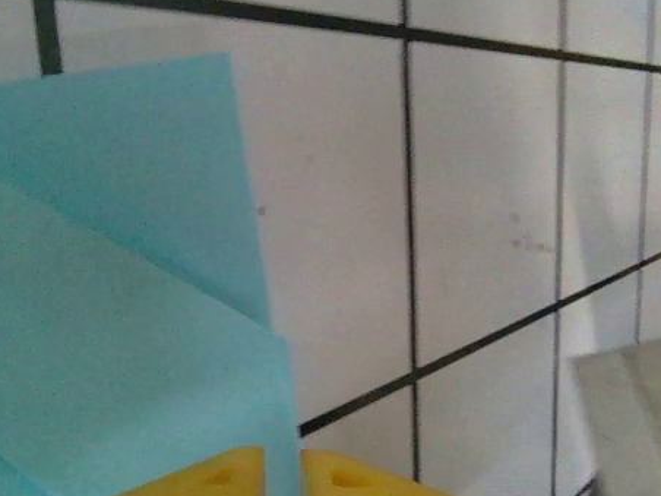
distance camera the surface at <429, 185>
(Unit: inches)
Estimated at 7.0 in.

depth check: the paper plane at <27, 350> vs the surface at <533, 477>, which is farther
The surface at <533, 477> is deeper.

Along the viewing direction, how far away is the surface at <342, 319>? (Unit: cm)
About 15.4 cm from the camera.

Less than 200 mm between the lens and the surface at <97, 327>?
Yes.

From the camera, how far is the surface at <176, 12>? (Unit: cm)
About 11.2 cm from the camera.

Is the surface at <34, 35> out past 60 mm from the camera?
Yes.

